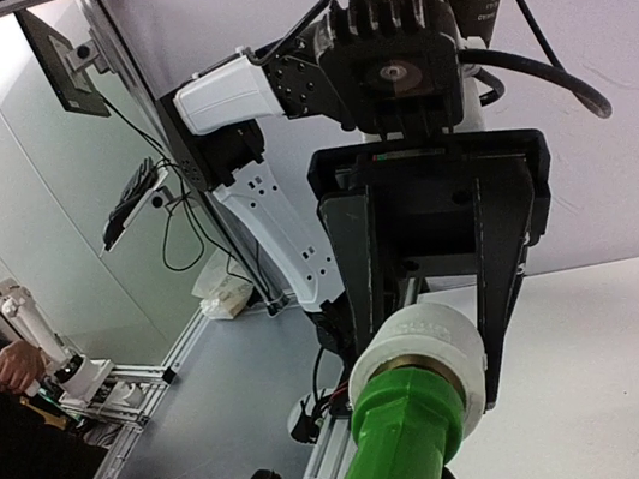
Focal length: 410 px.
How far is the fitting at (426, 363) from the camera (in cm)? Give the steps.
Physical size ≈ 3.2 cm
Edge pixels: (369, 346), (484, 380)
Size in the image = √((484 - 369)² + (380 - 346)²) = 120 px
Distance from the camera = focal length × physical size / size in the image = 410 × 3.2 / 120 = 10.9 cm
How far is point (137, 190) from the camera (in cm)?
68.9
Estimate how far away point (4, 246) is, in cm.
181.0
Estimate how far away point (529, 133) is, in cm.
14.9
